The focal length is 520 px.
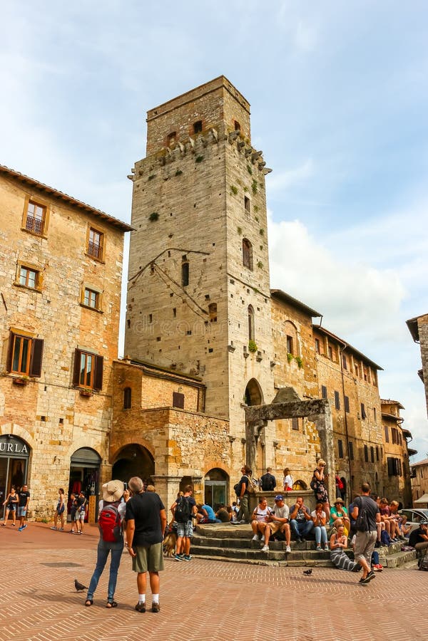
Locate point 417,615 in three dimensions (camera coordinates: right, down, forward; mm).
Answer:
(2684, 3888, 6848)

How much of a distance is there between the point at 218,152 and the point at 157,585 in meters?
26.7

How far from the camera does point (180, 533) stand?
1190cm

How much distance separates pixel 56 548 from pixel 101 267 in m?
13.7

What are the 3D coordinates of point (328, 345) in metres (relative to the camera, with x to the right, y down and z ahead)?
(8.46, 1.82, 38.38)

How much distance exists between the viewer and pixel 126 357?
2462 cm

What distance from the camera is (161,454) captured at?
2006cm

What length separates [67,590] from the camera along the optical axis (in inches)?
301

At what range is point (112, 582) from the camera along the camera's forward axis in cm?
668

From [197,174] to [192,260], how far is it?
552 cm

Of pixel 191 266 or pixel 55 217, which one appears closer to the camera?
pixel 55 217

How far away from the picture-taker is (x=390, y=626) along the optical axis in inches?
245

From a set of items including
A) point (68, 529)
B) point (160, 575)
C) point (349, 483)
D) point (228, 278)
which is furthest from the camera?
point (349, 483)

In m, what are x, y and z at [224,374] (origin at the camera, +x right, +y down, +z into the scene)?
(0.51, 2.65, 25.58)

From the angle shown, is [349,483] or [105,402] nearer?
[105,402]

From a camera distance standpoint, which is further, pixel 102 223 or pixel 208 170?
pixel 208 170

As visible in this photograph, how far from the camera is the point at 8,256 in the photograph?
66.3 ft

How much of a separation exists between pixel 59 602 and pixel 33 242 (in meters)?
17.0

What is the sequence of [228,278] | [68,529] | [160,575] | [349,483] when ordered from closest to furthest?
[160,575] < [68,529] < [228,278] < [349,483]

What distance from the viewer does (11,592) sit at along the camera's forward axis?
7.29 metres

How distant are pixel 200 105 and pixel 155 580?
31123 millimetres

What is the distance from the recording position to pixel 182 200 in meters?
30.6

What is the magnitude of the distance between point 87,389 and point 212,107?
19.8 meters
